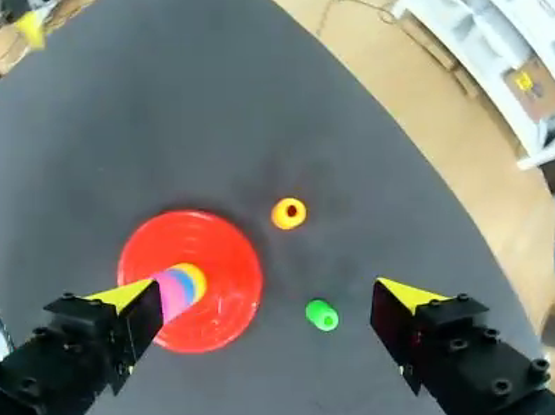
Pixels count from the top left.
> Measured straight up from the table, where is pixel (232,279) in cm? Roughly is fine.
Its height is 2 cm.
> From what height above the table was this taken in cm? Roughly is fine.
It's 35 cm up.
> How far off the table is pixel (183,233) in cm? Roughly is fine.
Its height is 2 cm.
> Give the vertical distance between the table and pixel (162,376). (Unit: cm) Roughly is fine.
Its height is 0 cm.
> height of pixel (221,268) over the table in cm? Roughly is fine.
It's 2 cm up.
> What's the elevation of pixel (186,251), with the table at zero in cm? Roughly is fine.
It's 2 cm up.
